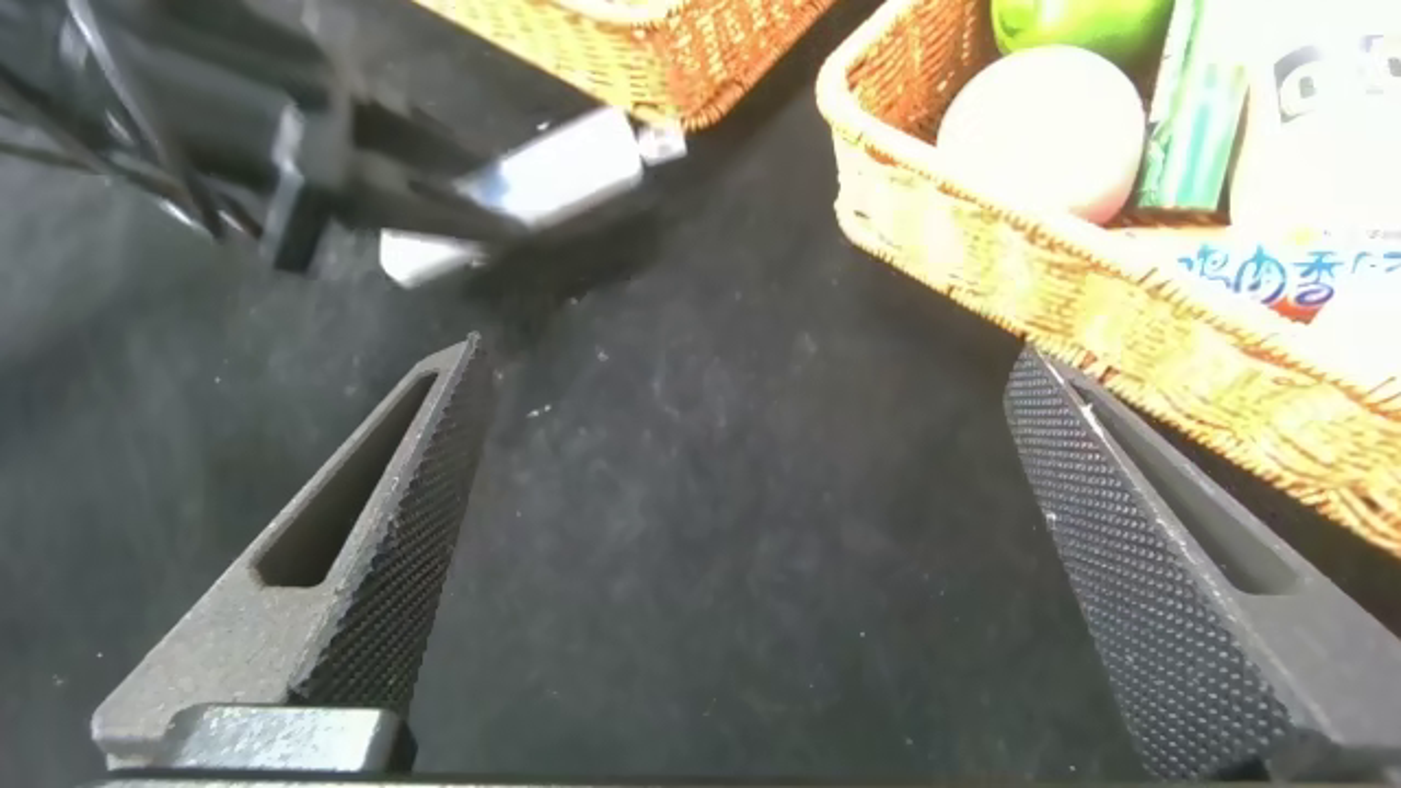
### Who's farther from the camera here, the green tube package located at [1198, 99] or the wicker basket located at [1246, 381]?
The green tube package, I'd say.

